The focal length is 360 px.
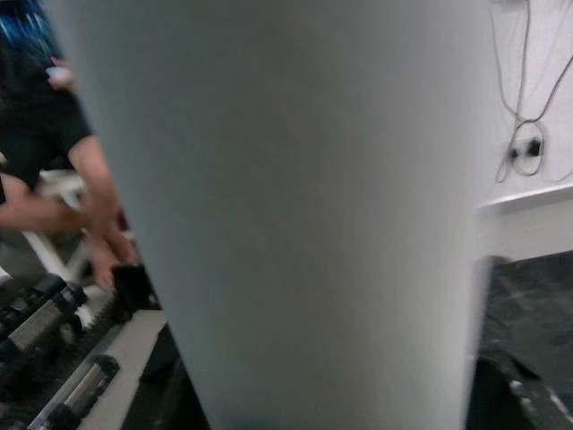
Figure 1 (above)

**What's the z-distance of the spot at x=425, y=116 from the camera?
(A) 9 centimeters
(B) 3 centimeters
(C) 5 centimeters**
(C)

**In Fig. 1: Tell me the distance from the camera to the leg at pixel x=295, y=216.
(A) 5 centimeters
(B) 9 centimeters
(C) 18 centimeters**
(A)

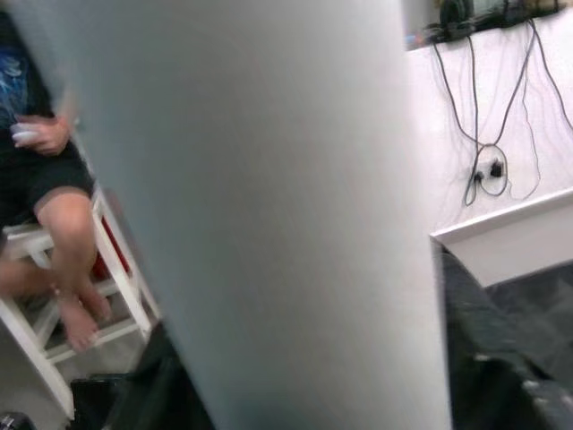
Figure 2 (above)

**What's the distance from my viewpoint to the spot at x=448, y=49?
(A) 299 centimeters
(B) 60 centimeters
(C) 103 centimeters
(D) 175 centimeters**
(C)

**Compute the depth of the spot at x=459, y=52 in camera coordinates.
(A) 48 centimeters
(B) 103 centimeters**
(B)

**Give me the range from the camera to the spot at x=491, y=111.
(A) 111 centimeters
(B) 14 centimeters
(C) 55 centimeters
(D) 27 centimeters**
(A)

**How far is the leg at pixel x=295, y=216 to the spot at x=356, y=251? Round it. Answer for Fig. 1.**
1 centimeter.

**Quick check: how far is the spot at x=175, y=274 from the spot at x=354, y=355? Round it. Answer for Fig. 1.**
3 centimeters.

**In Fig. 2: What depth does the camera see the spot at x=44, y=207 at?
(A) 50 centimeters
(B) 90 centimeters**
(B)

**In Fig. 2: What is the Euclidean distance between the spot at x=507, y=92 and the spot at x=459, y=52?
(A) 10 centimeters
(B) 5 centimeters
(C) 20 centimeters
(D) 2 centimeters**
(C)

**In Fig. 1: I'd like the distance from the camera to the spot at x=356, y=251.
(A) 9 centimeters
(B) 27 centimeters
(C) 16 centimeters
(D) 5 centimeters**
(D)

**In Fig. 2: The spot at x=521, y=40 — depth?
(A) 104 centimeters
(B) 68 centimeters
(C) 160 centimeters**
(A)

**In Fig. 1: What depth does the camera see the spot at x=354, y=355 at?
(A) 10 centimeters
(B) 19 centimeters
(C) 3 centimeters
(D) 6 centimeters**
(D)

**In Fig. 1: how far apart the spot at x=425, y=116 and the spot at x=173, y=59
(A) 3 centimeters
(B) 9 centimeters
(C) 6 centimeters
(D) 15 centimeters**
(A)

